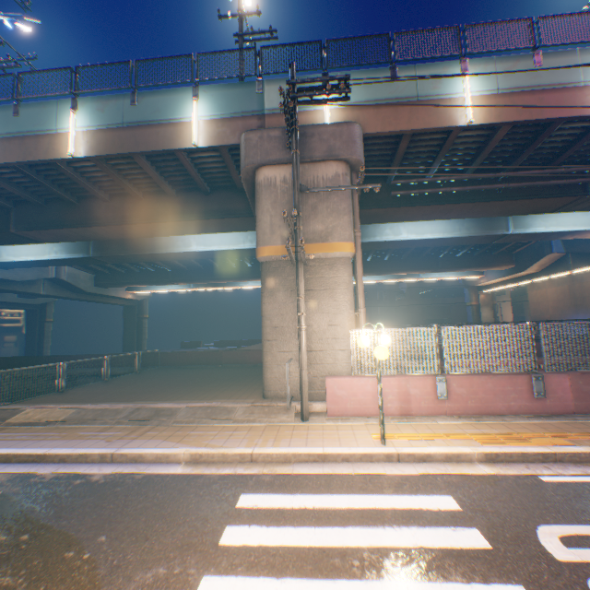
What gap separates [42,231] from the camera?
15.5 meters

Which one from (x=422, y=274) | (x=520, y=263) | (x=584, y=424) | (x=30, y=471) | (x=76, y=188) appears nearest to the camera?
(x=30, y=471)

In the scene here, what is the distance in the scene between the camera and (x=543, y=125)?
1113 centimetres

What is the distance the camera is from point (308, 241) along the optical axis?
973 centimetres

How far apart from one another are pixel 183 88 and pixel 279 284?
8817mm

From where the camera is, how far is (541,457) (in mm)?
5293

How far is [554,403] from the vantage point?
7.29m

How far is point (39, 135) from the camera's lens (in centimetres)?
1187

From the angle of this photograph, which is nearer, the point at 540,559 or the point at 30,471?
the point at 540,559

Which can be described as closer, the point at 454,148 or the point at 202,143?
the point at 202,143

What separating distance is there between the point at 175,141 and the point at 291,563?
12.9m

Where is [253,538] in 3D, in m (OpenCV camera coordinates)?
(-0.52, 3.00, 3.63)

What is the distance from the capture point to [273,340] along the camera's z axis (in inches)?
375

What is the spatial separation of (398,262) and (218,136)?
2333cm

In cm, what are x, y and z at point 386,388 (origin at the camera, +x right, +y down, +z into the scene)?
(238, 242, 764)

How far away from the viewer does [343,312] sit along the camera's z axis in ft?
31.0

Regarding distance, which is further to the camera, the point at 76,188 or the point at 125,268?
the point at 125,268

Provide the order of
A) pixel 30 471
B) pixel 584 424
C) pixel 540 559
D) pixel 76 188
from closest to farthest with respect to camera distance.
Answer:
pixel 540 559, pixel 30 471, pixel 584 424, pixel 76 188

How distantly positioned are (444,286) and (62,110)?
51.9 metres

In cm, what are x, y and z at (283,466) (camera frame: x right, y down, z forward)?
(-21, 319, 550)

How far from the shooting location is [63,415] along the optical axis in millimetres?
8344

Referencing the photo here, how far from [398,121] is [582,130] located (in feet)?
24.2

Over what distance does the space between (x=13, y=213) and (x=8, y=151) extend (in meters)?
5.04
